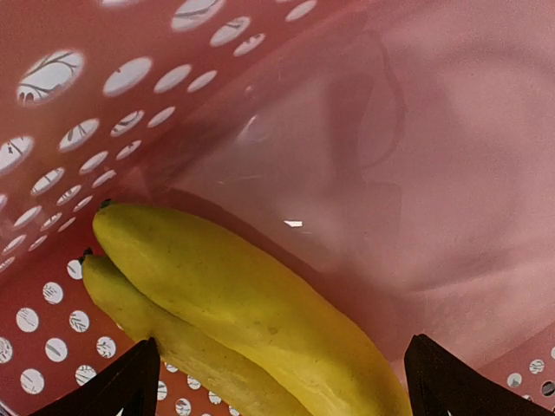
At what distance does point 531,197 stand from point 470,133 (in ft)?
0.137

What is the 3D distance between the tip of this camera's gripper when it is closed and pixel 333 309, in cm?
2.4

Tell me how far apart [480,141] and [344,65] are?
5.3cm

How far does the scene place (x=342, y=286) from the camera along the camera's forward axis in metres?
0.110

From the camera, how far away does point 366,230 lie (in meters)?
0.099

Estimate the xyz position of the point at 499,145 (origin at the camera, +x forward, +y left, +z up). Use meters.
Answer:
(0.082, -0.077, 0.021)

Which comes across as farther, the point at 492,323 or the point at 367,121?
the point at 492,323

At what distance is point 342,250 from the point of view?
0.339 feet

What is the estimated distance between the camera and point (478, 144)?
0.083m

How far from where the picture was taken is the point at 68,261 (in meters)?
0.090

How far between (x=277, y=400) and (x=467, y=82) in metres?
0.128

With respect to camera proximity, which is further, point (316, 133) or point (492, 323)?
point (492, 323)

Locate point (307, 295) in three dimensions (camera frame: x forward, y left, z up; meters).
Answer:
(0.091, -0.009, -0.028)

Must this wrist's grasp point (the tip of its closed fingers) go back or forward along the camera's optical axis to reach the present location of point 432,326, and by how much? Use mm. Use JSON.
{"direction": "forward", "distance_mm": 21}

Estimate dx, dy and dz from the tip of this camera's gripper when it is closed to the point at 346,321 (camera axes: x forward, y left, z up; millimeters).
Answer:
(2, -22, 13)

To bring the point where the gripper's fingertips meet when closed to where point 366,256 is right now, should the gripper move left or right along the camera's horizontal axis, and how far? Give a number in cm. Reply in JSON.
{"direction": "right", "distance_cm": 3.0}

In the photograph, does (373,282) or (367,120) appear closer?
(367,120)

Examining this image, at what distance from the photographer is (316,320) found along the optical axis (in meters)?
0.087

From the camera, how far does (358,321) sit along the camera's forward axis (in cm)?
11.6

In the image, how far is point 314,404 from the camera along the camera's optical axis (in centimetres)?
8.2

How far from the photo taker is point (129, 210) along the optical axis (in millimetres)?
81

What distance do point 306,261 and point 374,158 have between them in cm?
4.4

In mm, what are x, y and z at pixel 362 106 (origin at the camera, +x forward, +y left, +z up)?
(83, -25, 30)

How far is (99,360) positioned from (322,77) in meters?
0.124

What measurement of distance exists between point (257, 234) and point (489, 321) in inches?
4.77
